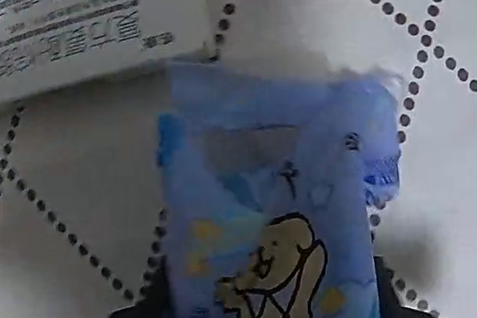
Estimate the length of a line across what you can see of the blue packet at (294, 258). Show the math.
Physical size ≈ 4.2 cm
Endpoints: (164, 250), (373, 263)
Size in pixels = sqrt((373 - 164)^2 + (263 - 250)^2) = 209 px
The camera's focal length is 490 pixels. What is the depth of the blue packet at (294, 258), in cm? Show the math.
Depth = focal length * physical size / size in pixels = 490 * 4.2 / 209 = 9.8 cm
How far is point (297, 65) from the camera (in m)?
0.124
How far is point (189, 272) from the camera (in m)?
0.096
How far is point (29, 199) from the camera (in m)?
0.126
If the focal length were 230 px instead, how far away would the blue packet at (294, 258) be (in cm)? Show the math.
Depth = focal length * physical size / size in pixels = 230 * 4.2 / 209 = 4.6 cm
